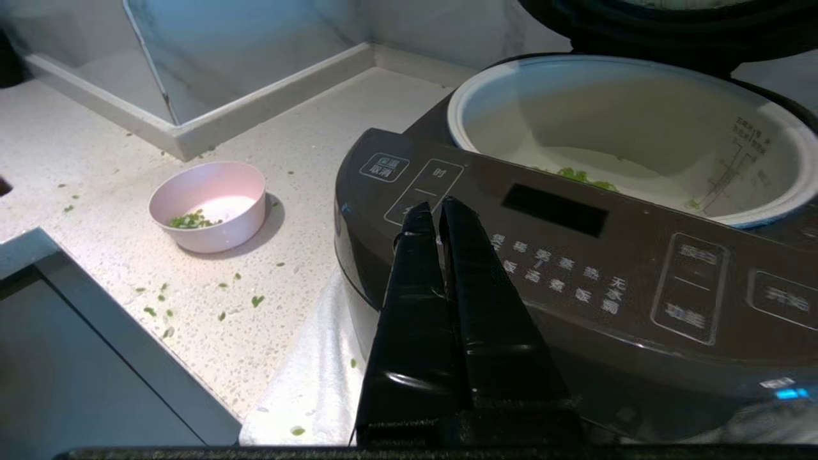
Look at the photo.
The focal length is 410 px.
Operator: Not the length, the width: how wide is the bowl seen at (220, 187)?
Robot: 12cm
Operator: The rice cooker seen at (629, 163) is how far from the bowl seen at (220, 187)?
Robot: 45cm
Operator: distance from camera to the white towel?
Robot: 31cm
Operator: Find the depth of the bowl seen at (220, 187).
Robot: 49cm
